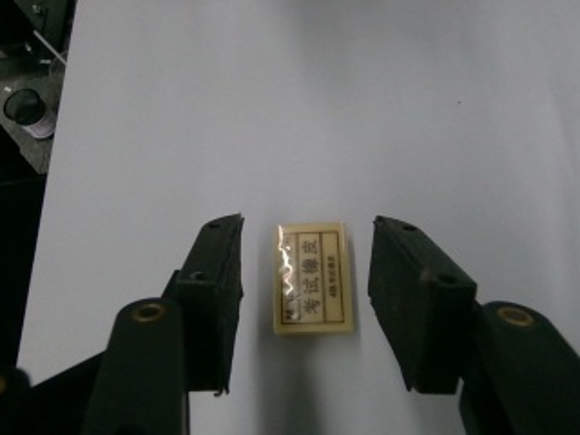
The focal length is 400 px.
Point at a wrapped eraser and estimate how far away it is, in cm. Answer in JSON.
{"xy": [314, 278], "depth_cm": 11.6}
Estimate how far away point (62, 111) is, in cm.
16.8
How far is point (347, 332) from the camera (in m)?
0.122
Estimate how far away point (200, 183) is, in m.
0.147
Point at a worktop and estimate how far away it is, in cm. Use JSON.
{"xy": [338, 109], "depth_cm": 15.1}
